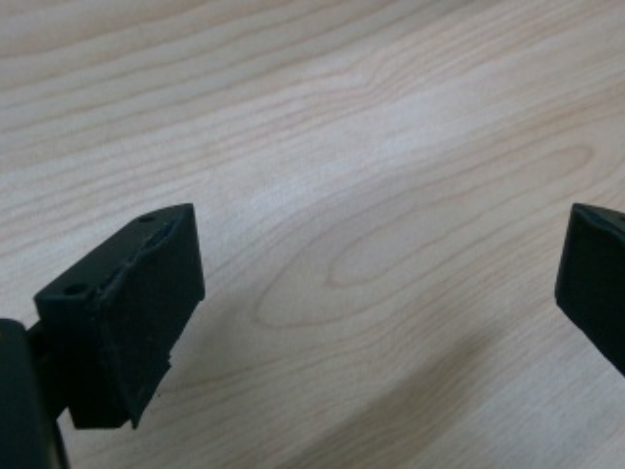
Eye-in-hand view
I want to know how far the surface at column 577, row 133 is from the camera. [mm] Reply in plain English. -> The surface at column 577, row 133 appears at a camera distance of 147 millimetres.
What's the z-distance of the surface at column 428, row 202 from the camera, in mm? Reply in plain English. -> Seen from the camera, the surface at column 428, row 202 lies at a depth of 132 millimetres.
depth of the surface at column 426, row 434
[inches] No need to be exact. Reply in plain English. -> The surface at column 426, row 434 is at a depth of 4 inches.
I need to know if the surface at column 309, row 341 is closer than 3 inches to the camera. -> no
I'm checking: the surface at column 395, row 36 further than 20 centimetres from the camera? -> no
